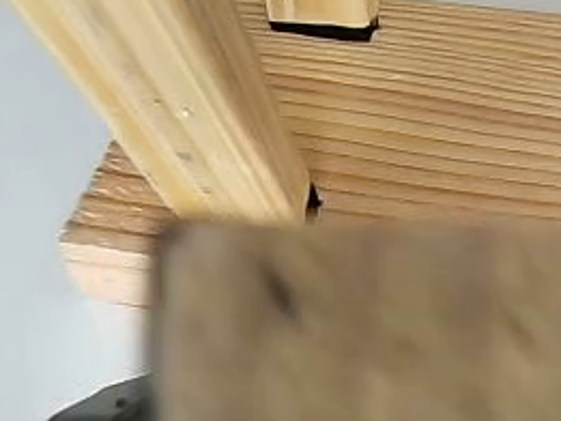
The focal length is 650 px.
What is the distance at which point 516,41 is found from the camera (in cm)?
23.3

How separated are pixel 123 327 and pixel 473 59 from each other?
0.144m

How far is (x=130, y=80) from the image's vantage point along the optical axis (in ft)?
0.447

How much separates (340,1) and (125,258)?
115 mm

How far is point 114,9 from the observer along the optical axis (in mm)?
122

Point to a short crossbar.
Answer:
(465,359)

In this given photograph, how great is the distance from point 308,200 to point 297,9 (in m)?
0.084

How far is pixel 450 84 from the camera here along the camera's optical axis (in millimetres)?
220

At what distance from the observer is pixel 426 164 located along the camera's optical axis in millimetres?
195

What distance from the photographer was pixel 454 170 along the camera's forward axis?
0.631 ft

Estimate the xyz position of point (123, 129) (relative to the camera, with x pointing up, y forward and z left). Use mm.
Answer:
(17, 151, 34)

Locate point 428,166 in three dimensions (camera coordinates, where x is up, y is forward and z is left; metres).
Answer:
(0.013, 0.195, -0.044)

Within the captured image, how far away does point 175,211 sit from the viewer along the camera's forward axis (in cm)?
17.8

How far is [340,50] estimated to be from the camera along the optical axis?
0.236 m
